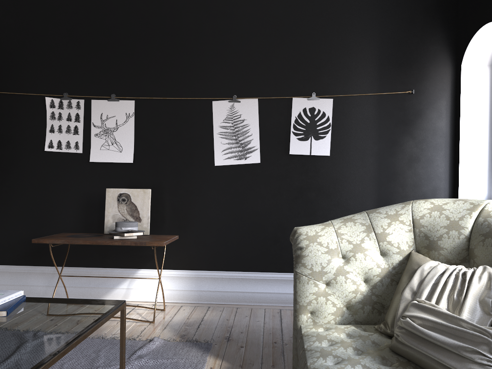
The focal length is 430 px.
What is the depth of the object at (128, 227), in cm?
382.7
